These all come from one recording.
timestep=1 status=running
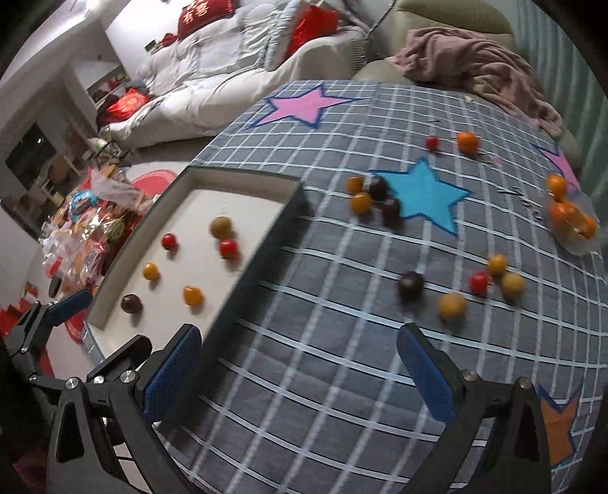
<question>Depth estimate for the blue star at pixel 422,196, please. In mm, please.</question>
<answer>The blue star at pixel 422,196 sits about 236 mm away.</answer>
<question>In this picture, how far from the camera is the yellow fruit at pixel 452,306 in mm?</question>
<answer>Roughly 153 mm from the viewpoint.</answer>
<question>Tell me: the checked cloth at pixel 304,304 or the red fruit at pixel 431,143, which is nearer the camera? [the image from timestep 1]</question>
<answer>Looks like the checked cloth.</answer>
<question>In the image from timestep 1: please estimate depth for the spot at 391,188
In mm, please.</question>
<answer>That's 250 mm.</answer>
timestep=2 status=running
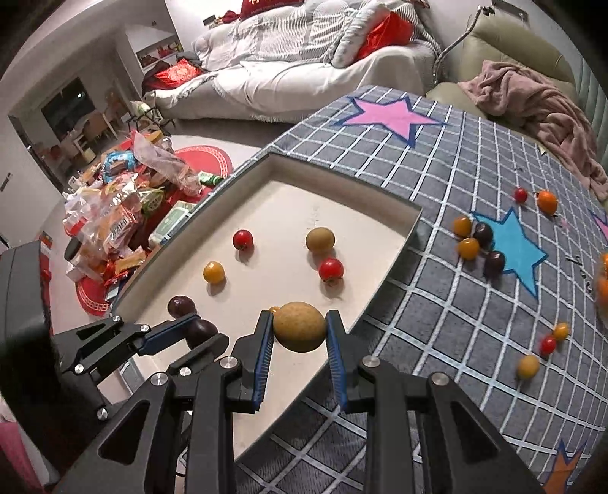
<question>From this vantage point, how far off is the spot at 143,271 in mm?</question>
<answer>It's 221 mm away.</answer>
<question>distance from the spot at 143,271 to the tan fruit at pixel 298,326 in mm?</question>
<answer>About 209 mm, straight-line.</answer>
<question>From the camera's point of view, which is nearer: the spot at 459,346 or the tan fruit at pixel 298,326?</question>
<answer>The tan fruit at pixel 298,326 is nearer.</answer>
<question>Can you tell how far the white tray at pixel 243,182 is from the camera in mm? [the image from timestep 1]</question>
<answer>I'd say 290 mm.</answer>
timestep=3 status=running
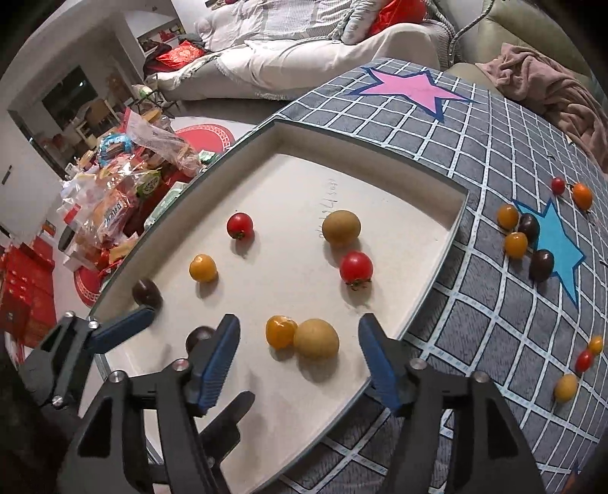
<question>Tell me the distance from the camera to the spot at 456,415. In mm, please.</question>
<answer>The camera is 57 mm from the spot at 456,415.</answer>
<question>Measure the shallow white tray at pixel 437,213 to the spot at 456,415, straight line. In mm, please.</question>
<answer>It's about 154 mm.</answer>
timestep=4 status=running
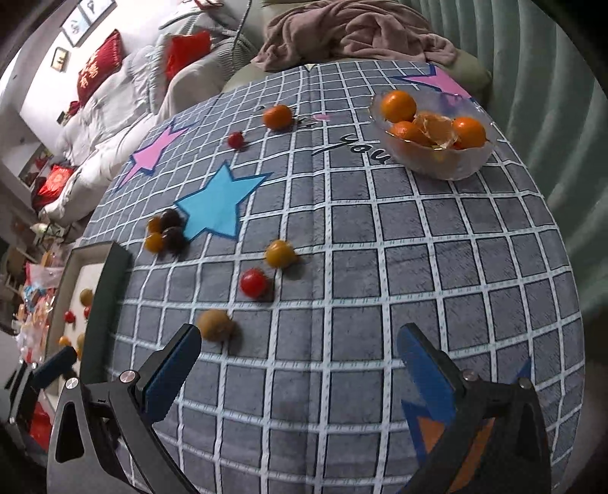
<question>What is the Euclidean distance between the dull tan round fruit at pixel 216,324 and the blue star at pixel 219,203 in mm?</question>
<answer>My estimate is 139 mm.</answer>
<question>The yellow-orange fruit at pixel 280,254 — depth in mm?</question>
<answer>I'd estimate 168 mm.</answer>
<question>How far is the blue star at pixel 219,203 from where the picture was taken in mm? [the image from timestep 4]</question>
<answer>Estimated at 238 mm.</answer>
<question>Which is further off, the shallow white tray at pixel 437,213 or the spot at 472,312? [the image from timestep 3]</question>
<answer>My answer is the shallow white tray at pixel 437,213.</answer>
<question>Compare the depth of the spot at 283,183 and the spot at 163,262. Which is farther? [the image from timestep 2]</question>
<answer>The spot at 283,183 is the more distant one.</answer>
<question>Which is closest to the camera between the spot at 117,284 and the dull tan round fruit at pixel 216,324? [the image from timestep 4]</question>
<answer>That's the dull tan round fruit at pixel 216,324.</answer>
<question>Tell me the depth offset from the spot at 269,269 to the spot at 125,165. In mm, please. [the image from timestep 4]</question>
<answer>The gap is 244 mm.</answer>
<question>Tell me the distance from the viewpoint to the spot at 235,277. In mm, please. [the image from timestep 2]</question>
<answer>Looks like 230 mm.</answer>
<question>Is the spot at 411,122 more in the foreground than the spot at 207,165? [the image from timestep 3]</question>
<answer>Yes.</answer>
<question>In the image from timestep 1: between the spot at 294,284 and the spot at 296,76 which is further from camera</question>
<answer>Farther: the spot at 296,76</answer>
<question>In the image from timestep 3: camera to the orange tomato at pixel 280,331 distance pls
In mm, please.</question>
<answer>The orange tomato at pixel 280,331 sits about 135 mm away.</answer>
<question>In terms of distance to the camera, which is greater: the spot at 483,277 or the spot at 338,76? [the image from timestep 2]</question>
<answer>The spot at 338,76 is farther.</answer>
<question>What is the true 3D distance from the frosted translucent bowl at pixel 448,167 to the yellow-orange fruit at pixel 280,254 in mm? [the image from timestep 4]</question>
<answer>It comes to 153 mm.</answer>
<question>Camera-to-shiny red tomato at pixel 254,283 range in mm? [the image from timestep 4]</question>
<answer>It's about 165 mm away.</answer>
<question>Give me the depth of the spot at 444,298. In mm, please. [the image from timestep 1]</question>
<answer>Around 162 mm.</answer>
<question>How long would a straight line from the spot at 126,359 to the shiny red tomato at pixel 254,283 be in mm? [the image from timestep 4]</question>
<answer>The distance is about 177 mm.</answer>
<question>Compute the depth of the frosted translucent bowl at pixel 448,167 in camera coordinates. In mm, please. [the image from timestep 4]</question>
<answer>Roughly 150 mm.</answer>
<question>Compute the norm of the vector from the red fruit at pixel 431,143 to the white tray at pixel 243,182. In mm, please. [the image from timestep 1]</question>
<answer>Somewhere around 269 mm.</answer>
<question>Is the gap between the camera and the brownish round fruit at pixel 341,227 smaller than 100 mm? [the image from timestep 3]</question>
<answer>No.</answer>
